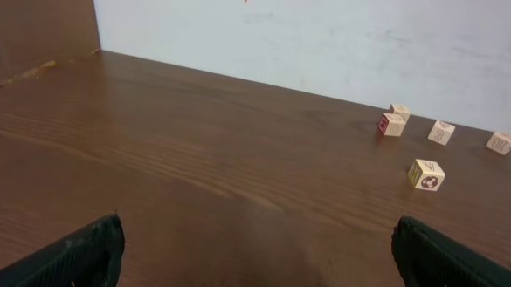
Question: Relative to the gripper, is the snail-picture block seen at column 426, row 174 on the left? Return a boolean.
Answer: false

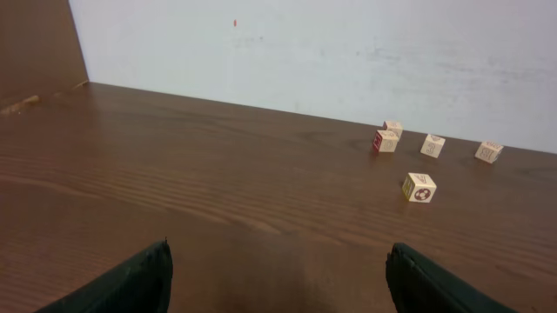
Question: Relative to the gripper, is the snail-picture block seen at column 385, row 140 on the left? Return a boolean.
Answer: false

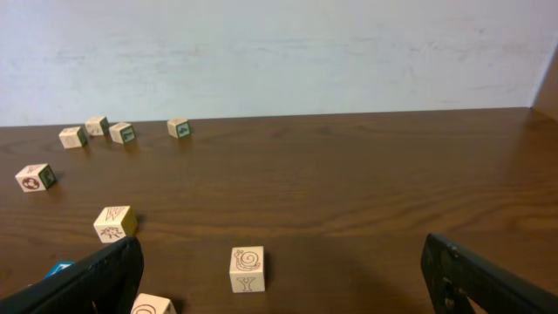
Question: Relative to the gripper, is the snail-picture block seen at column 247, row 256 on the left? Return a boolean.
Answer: true

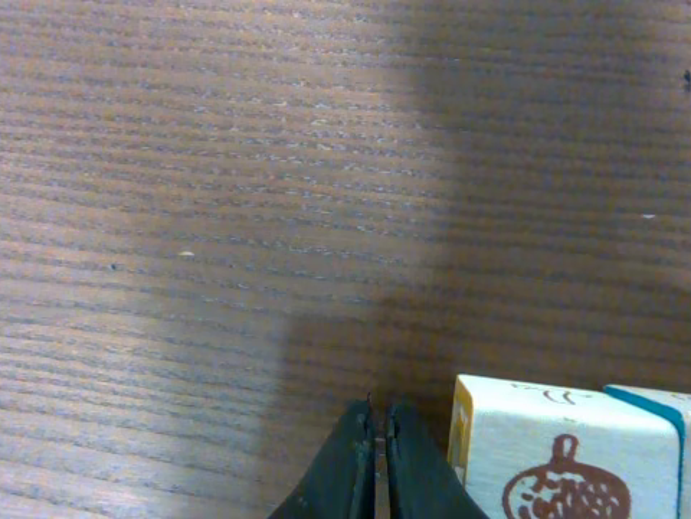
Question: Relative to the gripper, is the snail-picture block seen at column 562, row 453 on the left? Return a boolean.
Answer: false

